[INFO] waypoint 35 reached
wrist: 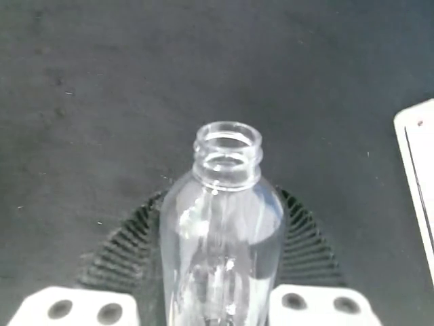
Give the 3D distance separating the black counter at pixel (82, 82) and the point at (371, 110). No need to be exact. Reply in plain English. roughly 18 centimeters
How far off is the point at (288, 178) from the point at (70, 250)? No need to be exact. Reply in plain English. I'd say 15 centimeters.
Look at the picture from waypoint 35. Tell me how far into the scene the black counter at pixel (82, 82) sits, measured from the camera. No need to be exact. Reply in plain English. That's 18 centimeters.
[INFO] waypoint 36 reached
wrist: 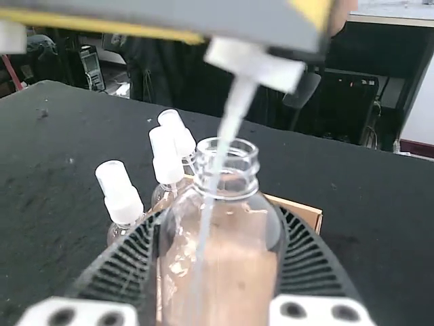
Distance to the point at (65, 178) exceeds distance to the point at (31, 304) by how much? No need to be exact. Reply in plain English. About 12 centimeters further away.
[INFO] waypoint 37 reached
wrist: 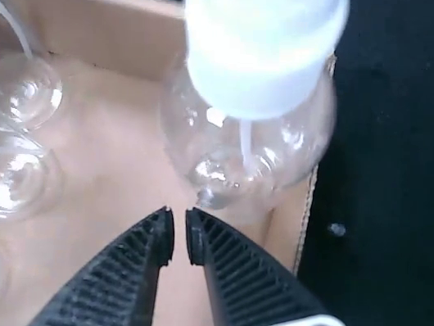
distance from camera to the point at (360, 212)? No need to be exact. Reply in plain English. I'd estimate 16 centimeters.
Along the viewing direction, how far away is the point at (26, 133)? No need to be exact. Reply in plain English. Depth: 17 centimeters.
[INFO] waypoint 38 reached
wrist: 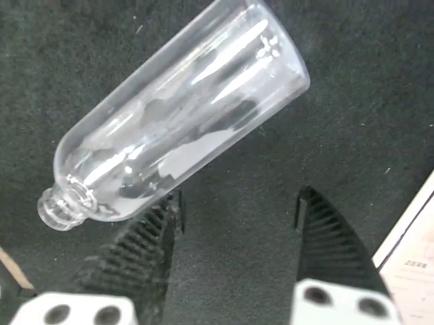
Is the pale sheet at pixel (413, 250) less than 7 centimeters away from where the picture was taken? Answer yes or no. no
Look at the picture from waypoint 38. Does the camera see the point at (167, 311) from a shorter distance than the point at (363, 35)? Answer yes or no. no
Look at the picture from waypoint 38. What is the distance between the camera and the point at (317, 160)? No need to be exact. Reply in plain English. Estimated at 15 centimeters.
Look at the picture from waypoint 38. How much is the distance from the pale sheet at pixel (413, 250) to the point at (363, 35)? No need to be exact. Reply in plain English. 12 centimeters
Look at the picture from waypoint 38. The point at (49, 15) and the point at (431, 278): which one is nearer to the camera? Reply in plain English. That's the point at (49, 15).
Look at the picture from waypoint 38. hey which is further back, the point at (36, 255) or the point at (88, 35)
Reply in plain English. The point at (36, 255) is farther.
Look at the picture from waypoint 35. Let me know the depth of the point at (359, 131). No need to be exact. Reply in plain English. Around 20 centimeters.
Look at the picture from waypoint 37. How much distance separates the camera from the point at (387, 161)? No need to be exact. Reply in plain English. Depth: 17 centimeters.
